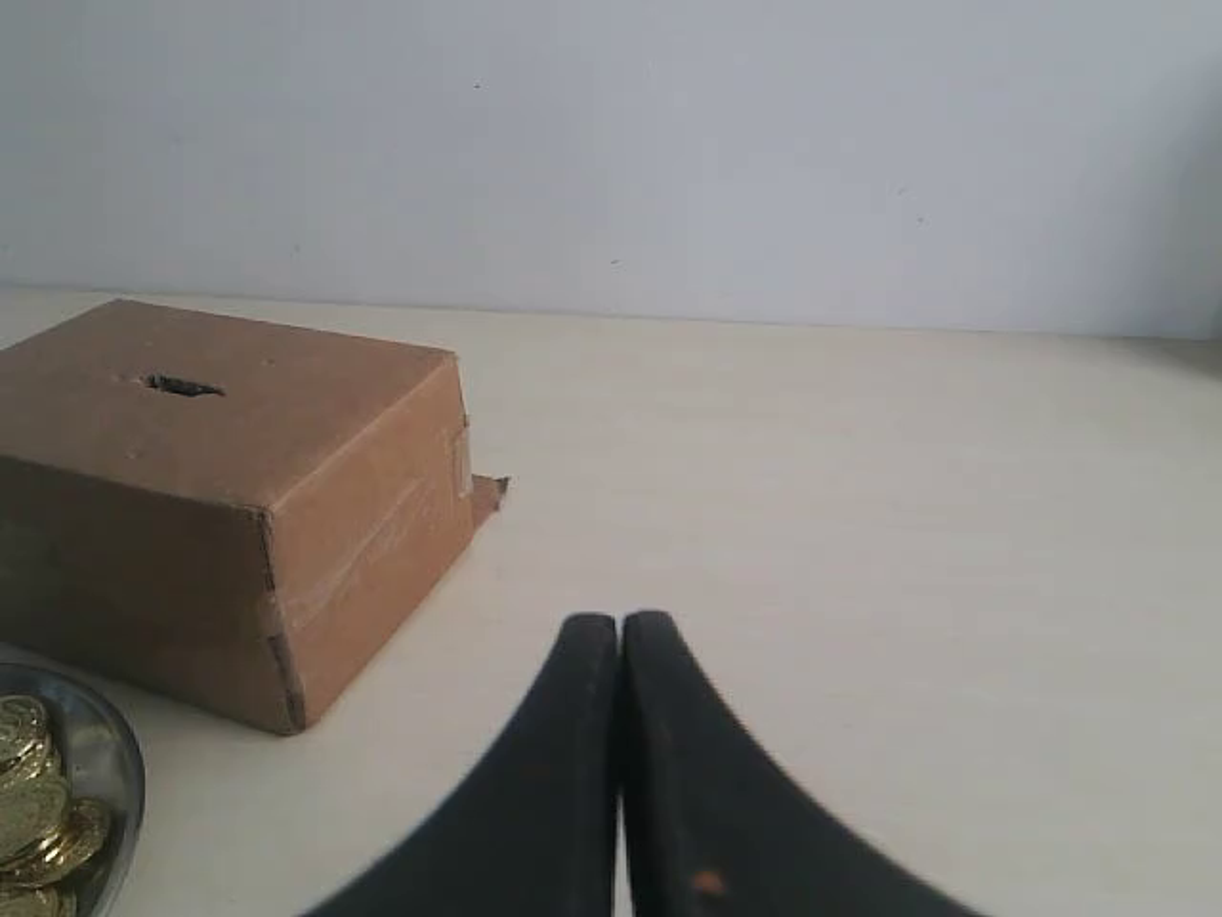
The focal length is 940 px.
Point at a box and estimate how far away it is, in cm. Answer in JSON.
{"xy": [235, 495], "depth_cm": 32.7}
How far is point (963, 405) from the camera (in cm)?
60.8
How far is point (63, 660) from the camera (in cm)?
41.2
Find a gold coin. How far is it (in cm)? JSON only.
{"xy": [58, 854], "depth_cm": 31.7}
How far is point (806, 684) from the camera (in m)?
0.396
